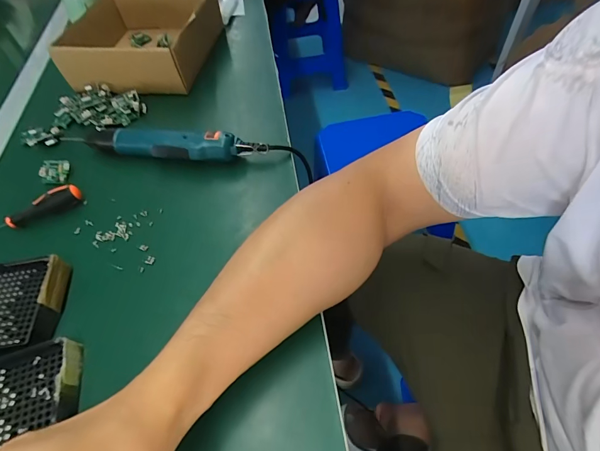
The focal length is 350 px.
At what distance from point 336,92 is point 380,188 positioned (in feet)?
5.604

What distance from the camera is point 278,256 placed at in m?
0.263

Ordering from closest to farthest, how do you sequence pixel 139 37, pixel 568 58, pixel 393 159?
pixel 568 58 < pixel 393 159 < pixel 139 37

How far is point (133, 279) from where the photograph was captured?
35.1 centimetres

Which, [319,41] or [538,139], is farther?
[319,41]

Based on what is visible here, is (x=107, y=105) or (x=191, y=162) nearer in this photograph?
(x=191, y=162)

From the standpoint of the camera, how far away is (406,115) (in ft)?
2.964

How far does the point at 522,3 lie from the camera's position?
3.576 ft

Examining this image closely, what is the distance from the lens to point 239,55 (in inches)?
23.40

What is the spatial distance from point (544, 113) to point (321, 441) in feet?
0.894

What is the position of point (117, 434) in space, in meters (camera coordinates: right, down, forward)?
(-0.097, 0.112, 0.188)

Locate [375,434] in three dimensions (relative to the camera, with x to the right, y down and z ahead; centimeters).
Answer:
(18.9, 52.6, 88.5)

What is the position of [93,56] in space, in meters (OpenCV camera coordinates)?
(-0.287, -0.234, 0.489)

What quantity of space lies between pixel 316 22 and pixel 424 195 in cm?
196.8

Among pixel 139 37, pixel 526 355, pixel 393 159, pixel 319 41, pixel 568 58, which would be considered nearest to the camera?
pixel 568 58

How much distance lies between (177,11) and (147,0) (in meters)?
0.050

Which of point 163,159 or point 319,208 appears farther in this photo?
point 163,159

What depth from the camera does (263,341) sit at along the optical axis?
25.3cm

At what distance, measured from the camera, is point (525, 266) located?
1.447ft

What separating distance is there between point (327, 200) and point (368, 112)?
1915 mm

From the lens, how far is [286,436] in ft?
0.868

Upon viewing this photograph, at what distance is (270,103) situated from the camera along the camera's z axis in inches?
19.74

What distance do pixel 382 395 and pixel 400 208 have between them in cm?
79.5
